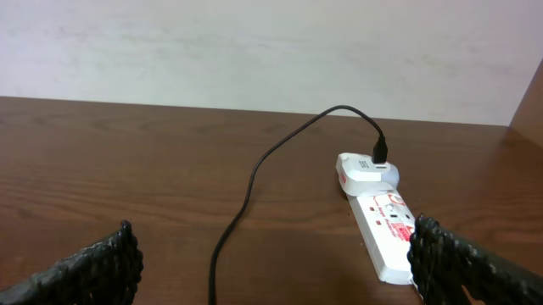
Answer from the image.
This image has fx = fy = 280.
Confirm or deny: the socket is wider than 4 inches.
No.
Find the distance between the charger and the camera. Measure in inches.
13.4
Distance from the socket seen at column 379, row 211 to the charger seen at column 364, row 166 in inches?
2.2
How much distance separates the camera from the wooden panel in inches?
22.8
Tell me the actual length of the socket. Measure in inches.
6.0
